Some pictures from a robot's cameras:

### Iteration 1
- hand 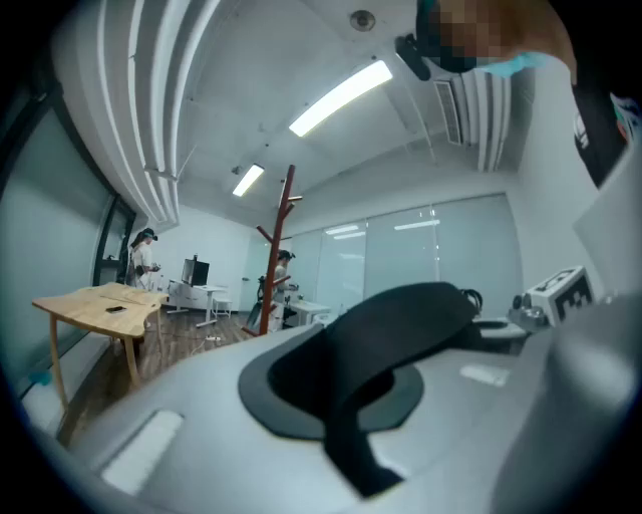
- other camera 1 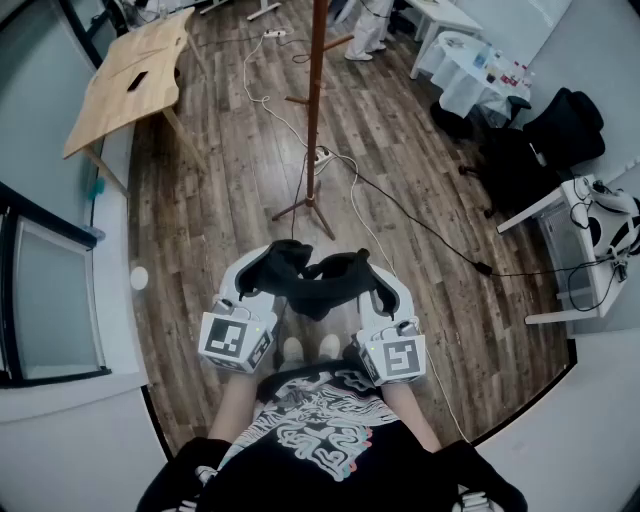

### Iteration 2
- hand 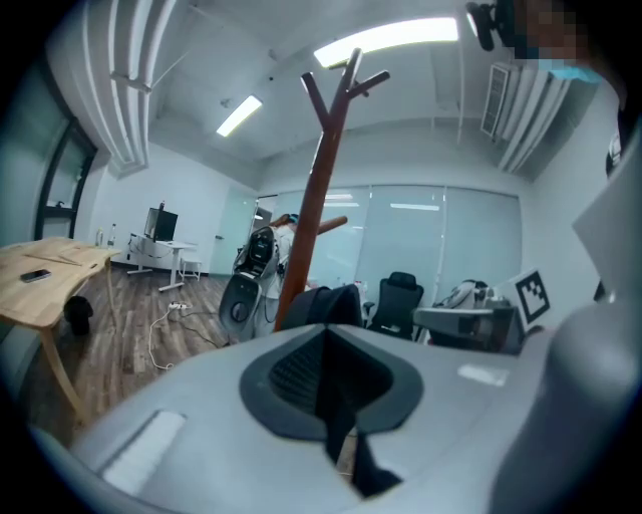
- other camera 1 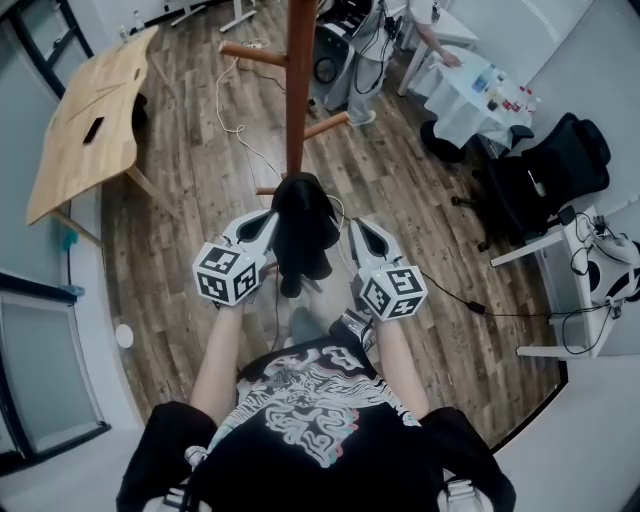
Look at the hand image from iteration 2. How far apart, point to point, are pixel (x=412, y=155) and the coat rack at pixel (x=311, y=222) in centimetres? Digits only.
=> 284
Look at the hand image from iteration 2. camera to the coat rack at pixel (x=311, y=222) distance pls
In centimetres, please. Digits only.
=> 21
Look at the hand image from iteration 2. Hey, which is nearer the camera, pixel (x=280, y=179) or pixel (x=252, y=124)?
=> pixel (x=252, y=124)
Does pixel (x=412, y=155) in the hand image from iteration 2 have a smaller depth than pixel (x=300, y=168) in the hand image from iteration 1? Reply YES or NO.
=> YES
